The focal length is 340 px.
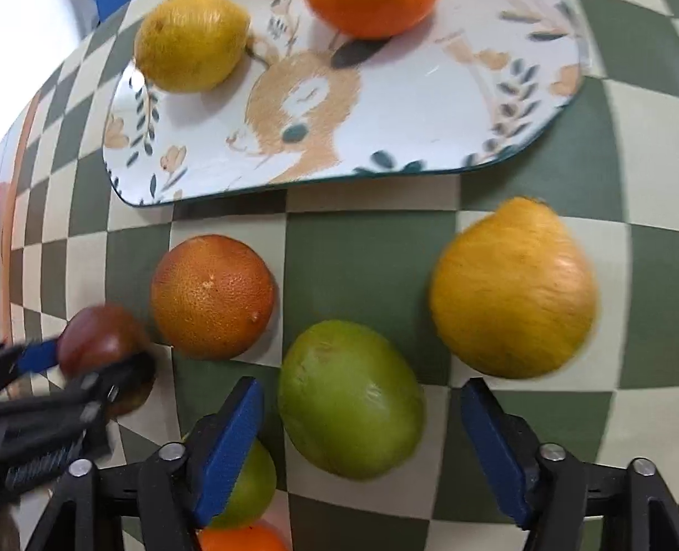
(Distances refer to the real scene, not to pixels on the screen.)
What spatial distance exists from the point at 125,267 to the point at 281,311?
13.2cm

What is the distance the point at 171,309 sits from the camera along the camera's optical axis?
0.123 m

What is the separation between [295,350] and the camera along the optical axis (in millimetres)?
122

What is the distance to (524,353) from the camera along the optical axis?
0.084 meters

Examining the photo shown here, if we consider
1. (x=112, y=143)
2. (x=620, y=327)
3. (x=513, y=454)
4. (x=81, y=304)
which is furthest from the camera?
(x=81, y=304)

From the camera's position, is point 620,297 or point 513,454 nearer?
point 513,454

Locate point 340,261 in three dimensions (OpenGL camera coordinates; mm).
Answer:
(0, 6, -154)

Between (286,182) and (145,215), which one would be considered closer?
(286,182)

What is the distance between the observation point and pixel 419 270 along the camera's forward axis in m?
0.142

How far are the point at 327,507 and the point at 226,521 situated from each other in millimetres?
57

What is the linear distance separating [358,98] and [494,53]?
0.227 feet

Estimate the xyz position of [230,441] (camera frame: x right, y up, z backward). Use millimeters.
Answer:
(-30, -45, -82)

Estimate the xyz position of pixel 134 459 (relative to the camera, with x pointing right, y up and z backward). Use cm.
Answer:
(-17.0, -14.5, -21.2)

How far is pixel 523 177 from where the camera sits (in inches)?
5.02

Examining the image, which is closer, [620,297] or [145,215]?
[620,297]

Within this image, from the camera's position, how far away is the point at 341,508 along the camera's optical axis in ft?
0.503

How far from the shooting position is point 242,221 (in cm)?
17.2

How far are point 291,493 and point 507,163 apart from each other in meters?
0.201

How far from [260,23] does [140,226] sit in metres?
0.152

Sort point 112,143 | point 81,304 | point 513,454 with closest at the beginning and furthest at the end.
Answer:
point 513,454
point 112,143
point 81,304

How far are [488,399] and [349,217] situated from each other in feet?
0.319

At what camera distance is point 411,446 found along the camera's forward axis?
0.356 ft

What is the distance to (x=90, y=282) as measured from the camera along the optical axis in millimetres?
226
